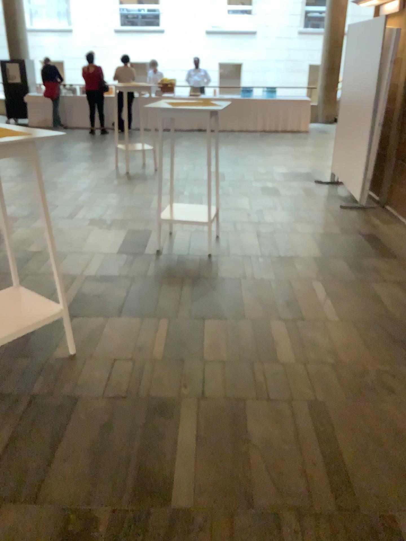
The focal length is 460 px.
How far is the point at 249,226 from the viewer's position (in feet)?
14.8

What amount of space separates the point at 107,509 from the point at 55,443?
425 millimetres

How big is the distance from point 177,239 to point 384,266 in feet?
5.84

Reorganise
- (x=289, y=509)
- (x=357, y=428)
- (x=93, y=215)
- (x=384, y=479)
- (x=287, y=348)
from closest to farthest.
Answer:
(x=289, y=509) → (x=384, y=479) → (x=357, y=428) → (x=287, y=348) → (x=93, y=215)

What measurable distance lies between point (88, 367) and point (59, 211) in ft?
9.48

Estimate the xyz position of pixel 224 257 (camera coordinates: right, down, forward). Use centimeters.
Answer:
(17, -9, 381)

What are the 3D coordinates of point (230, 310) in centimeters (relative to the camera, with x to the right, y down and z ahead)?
(18, 28, 303)

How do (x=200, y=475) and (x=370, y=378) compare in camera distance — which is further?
(x=370, y=378)

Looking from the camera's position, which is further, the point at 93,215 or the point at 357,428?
the point at 93,215

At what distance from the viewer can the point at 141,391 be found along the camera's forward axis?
7.43 ft

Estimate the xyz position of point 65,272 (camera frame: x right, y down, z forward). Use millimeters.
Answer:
(-1069, 29, 3523)

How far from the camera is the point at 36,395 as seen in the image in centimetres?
223

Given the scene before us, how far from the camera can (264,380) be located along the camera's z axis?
2355 millimetres

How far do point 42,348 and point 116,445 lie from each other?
89 centimetres

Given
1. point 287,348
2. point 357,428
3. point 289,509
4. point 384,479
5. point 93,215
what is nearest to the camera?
point 289,509

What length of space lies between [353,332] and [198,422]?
47.9 inches

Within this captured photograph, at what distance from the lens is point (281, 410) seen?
7.05 feet

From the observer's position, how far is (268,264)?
3711mm

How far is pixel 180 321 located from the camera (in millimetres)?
2898

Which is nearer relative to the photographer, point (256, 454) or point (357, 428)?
point (256, 454)

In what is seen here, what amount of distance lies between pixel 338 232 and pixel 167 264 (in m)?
1.79

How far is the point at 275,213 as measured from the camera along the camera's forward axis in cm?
488

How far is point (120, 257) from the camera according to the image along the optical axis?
378 centimetres
